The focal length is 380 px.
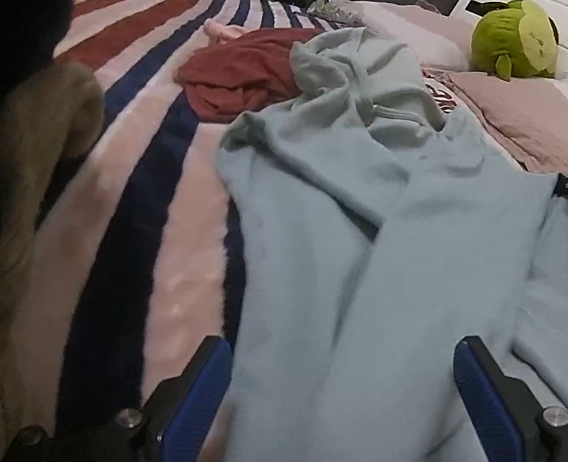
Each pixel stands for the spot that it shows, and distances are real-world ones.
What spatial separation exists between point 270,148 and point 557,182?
30.7cm

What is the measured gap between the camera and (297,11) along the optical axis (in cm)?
109.0

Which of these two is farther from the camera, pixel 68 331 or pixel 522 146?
pixel 522 146

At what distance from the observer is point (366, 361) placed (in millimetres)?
155

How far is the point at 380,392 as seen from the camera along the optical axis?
0.143 meters

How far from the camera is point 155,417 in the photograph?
0.076 m

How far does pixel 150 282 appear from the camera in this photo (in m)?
0.179

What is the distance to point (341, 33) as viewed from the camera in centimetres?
40.6

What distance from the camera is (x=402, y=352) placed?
159 mm

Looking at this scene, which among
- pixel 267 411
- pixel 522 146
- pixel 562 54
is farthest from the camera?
pixel 562 54

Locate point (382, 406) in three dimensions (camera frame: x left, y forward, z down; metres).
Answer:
(-0.038, 0.138, 0.071)

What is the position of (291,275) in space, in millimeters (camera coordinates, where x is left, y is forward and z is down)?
(-4, 194, 23)

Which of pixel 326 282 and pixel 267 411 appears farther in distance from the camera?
pixel 326 282

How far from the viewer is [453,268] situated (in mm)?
207

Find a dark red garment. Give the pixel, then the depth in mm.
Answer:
[239,71], 373 mm

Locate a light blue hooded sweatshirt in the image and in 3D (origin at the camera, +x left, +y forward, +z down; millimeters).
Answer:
(383, 226), at (-61, 229, -3)

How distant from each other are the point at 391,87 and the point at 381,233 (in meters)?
0.230

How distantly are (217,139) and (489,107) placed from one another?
0.586 m

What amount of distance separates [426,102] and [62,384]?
43.8 cm
